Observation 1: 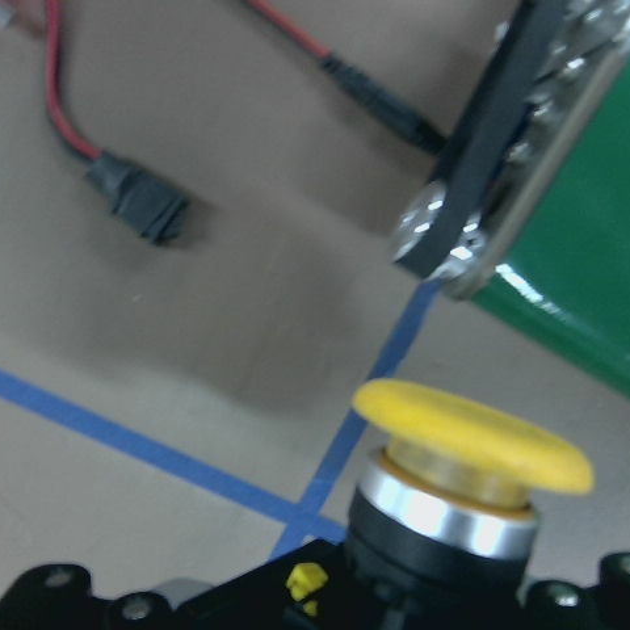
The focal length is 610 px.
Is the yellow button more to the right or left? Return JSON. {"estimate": "right"}
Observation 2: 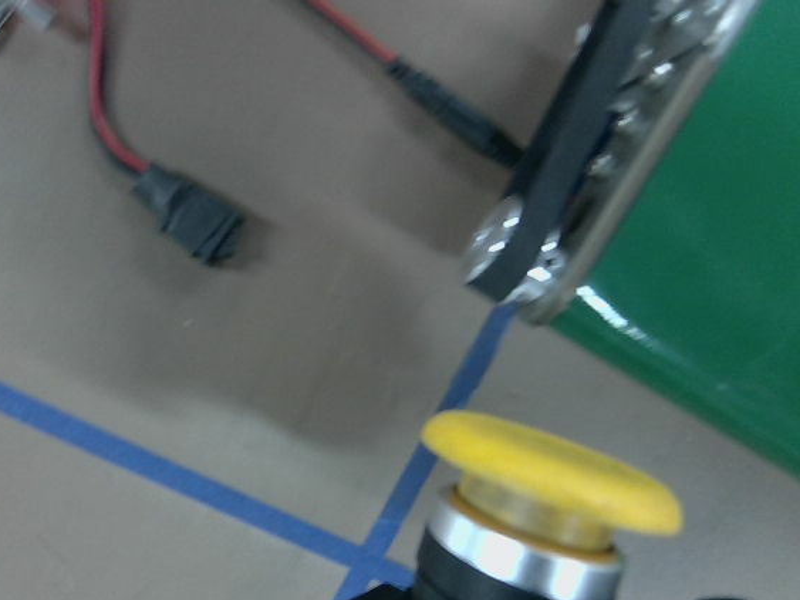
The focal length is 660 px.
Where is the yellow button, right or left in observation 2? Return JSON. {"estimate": "right"}
